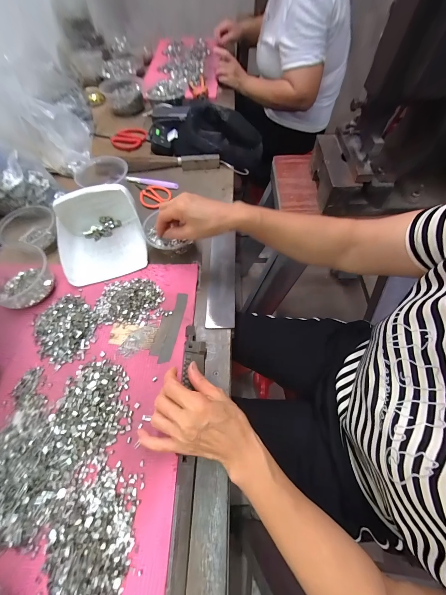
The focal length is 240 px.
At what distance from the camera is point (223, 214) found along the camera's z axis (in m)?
0.358

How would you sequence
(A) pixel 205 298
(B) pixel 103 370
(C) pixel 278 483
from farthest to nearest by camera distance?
1. (A) pixel 205 298
2. (B) pixel 103 370
3. (C) pixel 278 483

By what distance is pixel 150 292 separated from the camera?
420 millimetres

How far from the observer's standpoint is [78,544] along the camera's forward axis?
10.14 inches

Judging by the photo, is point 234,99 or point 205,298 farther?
point 234,99

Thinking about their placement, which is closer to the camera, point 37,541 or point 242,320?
point 37,541

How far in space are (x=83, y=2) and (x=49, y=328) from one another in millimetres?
1274

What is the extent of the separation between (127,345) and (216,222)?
0.238m

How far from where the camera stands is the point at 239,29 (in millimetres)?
1006

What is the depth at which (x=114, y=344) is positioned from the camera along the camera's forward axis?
1.256 ft

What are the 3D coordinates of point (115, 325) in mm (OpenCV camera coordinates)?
(-179, 47, 399)

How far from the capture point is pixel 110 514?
0.908 feet

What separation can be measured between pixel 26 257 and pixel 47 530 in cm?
43.4

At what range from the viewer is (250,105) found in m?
0.931

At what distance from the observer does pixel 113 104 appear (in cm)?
76.9

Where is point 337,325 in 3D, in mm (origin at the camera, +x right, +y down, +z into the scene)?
(262, 63, 545)

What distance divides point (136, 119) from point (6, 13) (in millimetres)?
328

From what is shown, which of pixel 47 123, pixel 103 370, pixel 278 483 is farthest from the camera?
pixel 47 123

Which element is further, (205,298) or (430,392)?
(205,298)

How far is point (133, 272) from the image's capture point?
1.486 feet

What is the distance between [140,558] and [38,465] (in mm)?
163

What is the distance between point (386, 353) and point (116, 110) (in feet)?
3.243

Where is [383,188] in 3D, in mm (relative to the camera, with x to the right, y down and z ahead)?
(345, -234, 514)
